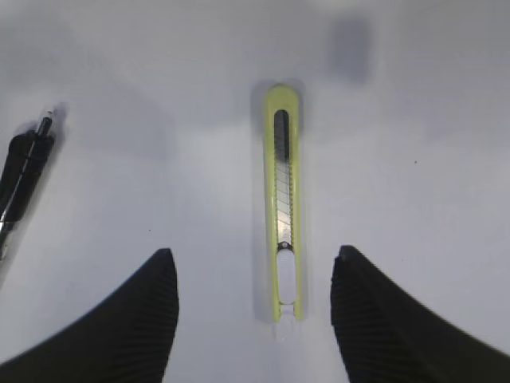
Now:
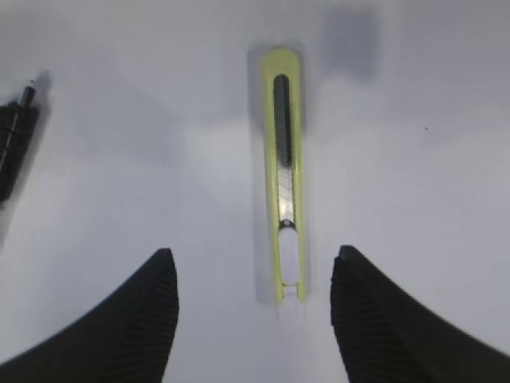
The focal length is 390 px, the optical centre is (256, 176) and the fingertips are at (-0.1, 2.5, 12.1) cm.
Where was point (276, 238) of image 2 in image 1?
[274, 259]
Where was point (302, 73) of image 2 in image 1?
[301, 108]
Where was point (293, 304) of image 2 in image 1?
[290, 322]
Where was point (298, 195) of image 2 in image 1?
[296, 219]
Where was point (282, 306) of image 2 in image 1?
[279, 323]
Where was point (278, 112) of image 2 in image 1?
[278, 142]
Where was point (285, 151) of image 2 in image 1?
[284, 178]
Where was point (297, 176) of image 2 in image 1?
[295, 200]
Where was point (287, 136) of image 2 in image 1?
[286, 165]
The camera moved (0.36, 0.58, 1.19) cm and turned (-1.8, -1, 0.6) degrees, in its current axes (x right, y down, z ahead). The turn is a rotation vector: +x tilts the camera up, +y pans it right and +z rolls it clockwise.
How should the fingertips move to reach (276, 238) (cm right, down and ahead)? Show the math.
Same point in image 1: (274, 259)
Lens distortion: small
Corrected for the turn = (274, 259) rotated by (1.8, 1, -0.6) degrees = (281, 246)
Parallax in y = 246 - 238 = 8 px, too small to triangulate
Estimated depth ≈ 17.9 cm
Right of the camera = (x - centre x) · depth / focal length = (276 - 256) · 17.9 / 390 = 0.9 cm
Down from the camera = (y - centre y) · depth / focal length = (238 - 176) · 17.9 / 390 = 2.8 cm
Offset = (right, down, depth) - fingertips = (0.9, 2.8, 17.9) - (-0.1, 2.5, 12.1) = (1.0, 0.3, 5.8) cm
Between the fingers? no
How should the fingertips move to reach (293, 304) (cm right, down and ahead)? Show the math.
Same point in image 1: (290, 322)
Lens distortion: small
Corrected for the turn = (290, 322) rotated by (1.8, 1, -0.6) degrees = (298, 308)
Parallax in x = 298 - 293 = 5 px, too small to triangulate
Estimated depth ≈ 19.0 cm
Right of the camera = (x - centre x) · depth / focal length = (293 - 256) · 19.0 / 390 = 1.8 cm
Down from the camera = (y - centre y) · depth / focal length = (304 - 176) · 19.0 / 390 = 6.2 cm
Offset = (right, down, depth) - fingertips = (1.8, 6.2, 19.0) - (-0.1, 2.5, 12.1) = (1.9, 3.7, 6.9) cm
Between the fingers? no
